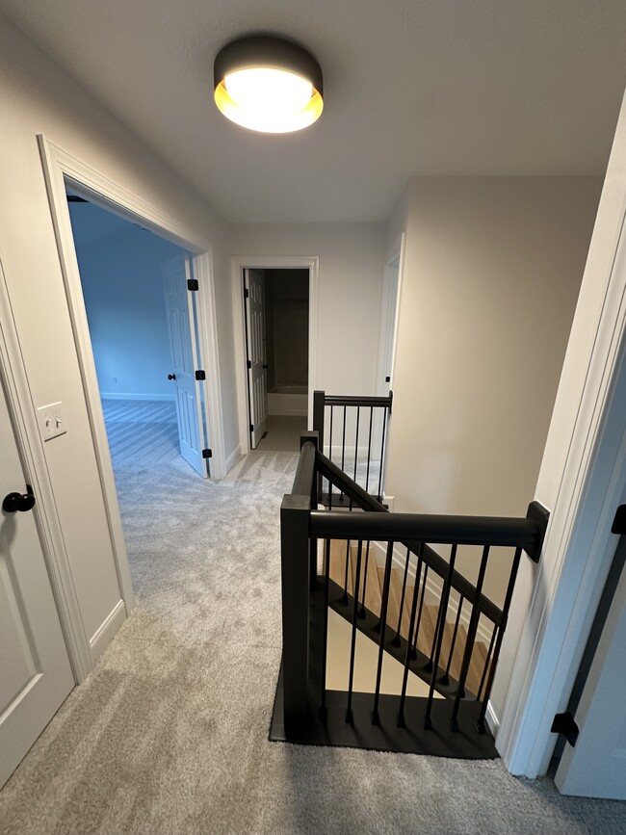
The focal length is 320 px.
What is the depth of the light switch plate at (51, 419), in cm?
116.8
